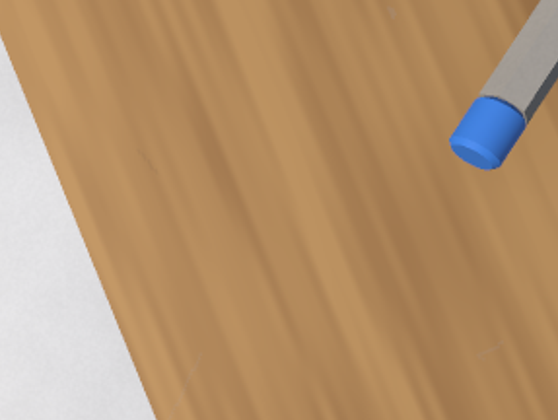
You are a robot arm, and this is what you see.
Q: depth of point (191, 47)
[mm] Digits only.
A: 154
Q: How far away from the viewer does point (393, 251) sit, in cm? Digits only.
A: 15.2
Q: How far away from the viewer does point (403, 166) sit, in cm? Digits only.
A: 15.4
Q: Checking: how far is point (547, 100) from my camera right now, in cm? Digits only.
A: 15.7
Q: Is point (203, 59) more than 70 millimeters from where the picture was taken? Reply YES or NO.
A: YES.
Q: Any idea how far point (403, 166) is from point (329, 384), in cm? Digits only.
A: 4.2
